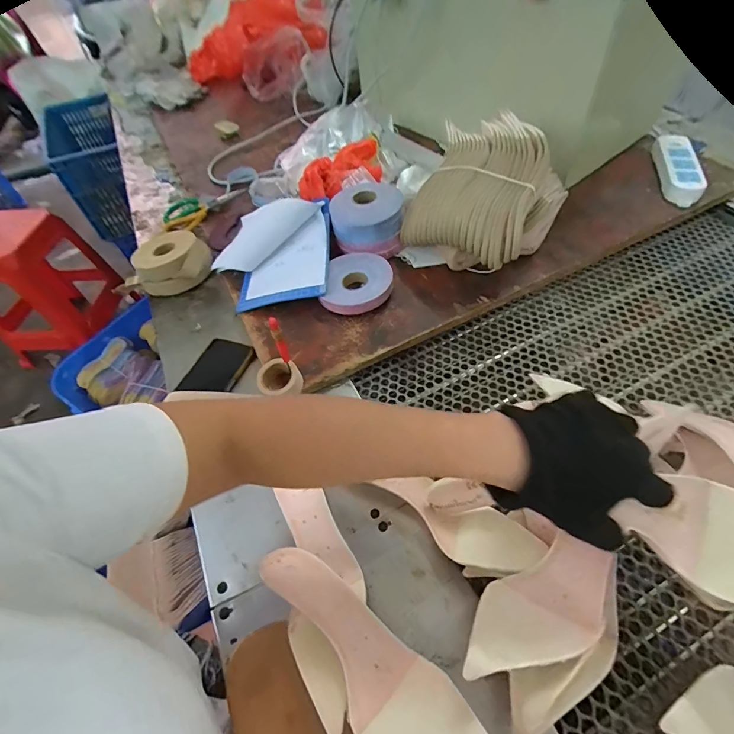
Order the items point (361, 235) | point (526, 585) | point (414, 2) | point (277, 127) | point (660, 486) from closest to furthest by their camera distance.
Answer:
point (660, 486) → point (526, 585) → point (361, 235) → point (414, 2) → point (277, 127)

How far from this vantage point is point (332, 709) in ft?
0.934

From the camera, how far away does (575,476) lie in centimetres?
24.4

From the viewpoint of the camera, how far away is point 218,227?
0.761 metres

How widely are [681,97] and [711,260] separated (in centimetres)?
112.9

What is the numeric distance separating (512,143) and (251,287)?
438 mm

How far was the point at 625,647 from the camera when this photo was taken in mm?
356

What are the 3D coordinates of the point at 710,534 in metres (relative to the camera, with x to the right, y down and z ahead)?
(0.252, 0.123, 0.287)

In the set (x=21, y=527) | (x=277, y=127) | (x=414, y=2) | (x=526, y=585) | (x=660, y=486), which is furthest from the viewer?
(x=277, y=127)

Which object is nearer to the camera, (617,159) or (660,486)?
(660,486)

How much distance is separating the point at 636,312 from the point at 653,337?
4.8cm

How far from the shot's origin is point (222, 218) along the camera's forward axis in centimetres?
76.6

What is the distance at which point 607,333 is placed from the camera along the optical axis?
56.8cm

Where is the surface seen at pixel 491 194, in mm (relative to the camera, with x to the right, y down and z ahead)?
(173, -240, 543)

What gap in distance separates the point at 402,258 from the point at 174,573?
922 mm

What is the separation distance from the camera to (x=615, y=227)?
0.644 m

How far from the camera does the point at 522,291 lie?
0.593 metres

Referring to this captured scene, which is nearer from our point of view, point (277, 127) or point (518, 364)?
point (518, 364)

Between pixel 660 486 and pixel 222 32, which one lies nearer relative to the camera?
pixel 660 486

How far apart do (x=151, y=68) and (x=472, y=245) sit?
137.6 cm

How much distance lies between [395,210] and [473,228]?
0.437ft

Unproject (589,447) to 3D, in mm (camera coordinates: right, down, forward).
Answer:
(142, 52, 250)

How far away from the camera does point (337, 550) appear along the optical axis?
15.61 inches
